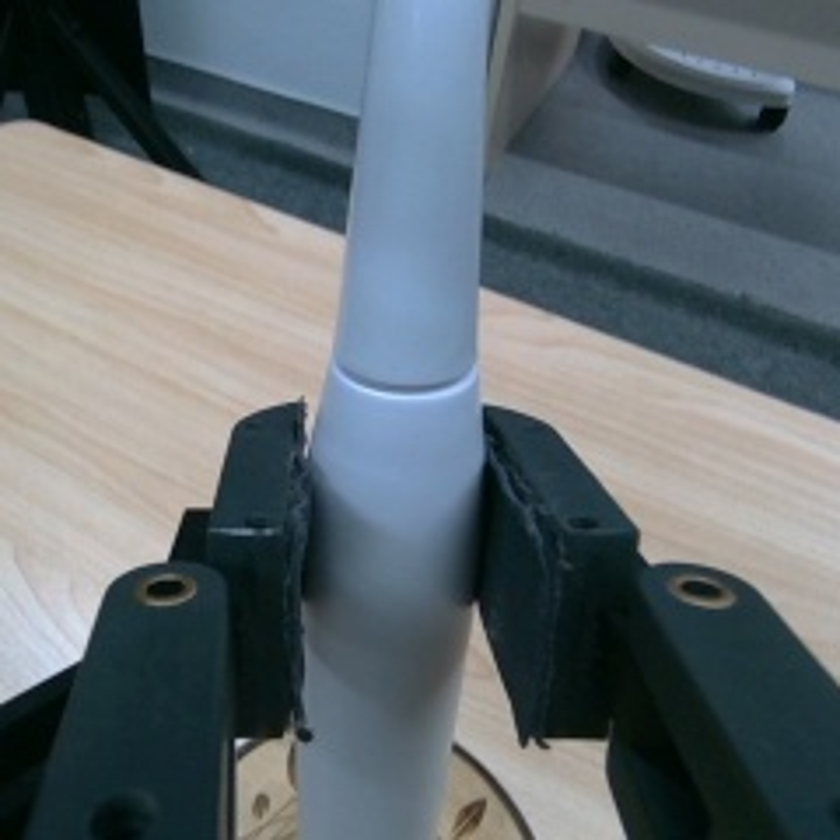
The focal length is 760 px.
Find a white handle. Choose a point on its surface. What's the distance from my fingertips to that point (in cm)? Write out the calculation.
Where the fingertips would meet: at (380, 463), depth ≈ 11.2 cm
White handle: at (397, 439), depth ≈ 8.3 cm
Forward = object depth - fingertip depth = 8.3 - 11.2 = -2.9 cm
Right of the fingertips ≈ -0.1 cm
Down from the fingertips ≈ -0.4 cm
Distance = √(forward² + right² + down²) = √((-2.9)² + (-0.1)² + (-0.4)²) = 2.9 cm
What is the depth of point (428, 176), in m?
0.07
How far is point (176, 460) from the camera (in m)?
0.33
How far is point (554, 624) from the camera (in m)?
0.07
